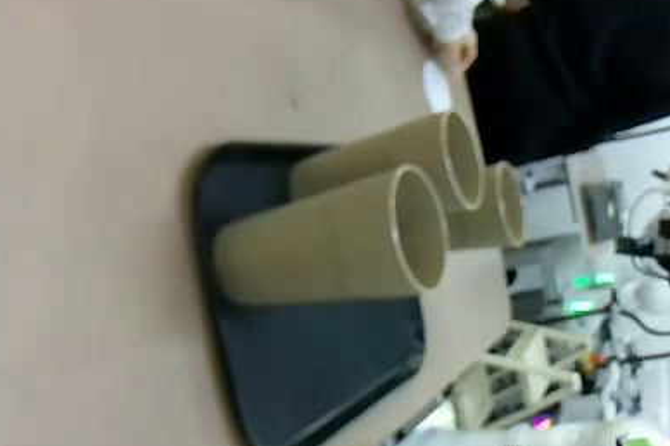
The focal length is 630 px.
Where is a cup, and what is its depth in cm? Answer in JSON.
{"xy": [366, 239], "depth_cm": 38.8}
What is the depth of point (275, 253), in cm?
42.6
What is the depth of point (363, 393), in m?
0.622
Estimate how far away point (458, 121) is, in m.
0.532
